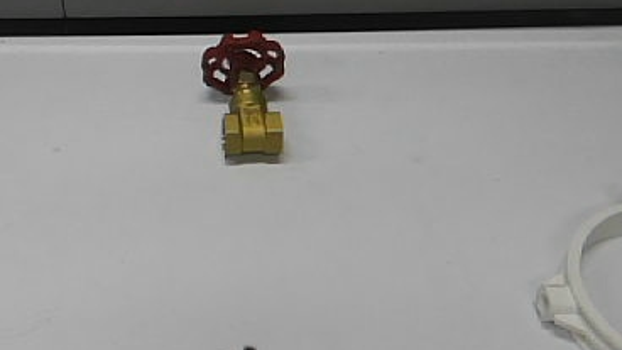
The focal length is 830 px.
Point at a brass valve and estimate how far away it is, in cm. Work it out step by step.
Position in the image: (242, 65)
Opposite edges: (243, 34), (243, 158)
Span in pixels = 158 − 34 = 124 px
True span ≈ 7.5 cm
Depth = focal length × true span ÷ span in pixels = 830 × 7.5 ÷ 124 = 50.2 cm
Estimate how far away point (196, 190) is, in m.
0.469
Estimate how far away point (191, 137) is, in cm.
50.1
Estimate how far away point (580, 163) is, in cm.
49.5
